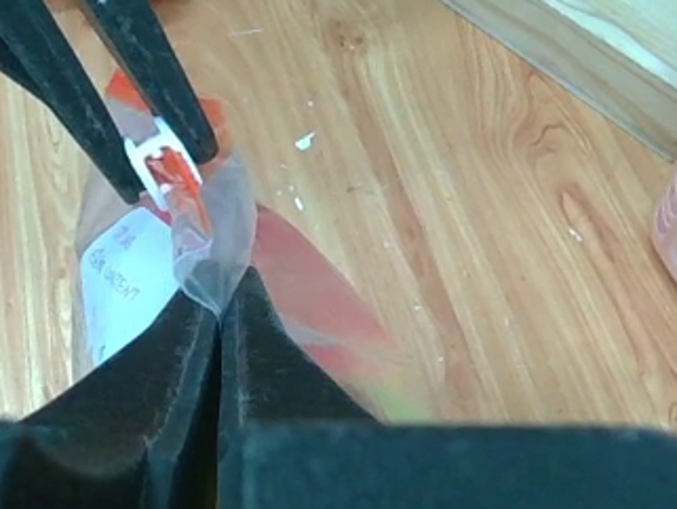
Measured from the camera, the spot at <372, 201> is 47.0 cm away.
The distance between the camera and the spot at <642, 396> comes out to 42.6 cm.
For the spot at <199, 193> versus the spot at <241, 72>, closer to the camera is the spot at <199, 193>.
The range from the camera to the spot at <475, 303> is 44.6 cm.
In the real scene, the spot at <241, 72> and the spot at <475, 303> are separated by 20.2 cm, point to point.
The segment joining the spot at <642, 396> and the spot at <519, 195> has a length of 12.3 cm.
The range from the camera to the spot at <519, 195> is 47.5 cm.
